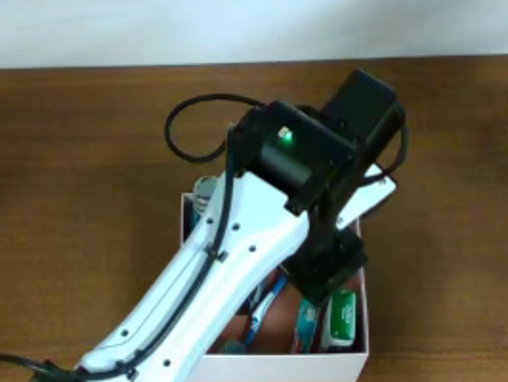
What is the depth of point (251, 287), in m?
0.582
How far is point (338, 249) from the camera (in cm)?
74.3
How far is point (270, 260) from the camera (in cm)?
57.5
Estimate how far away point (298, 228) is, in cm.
56.6
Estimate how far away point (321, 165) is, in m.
0.563
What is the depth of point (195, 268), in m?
0.553
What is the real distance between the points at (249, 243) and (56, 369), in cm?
14.5
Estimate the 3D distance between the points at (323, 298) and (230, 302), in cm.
21.4
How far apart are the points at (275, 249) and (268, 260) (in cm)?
1.0
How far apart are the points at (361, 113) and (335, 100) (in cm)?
2.2
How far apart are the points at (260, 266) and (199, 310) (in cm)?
5.3
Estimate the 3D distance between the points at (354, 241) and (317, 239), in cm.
6.8
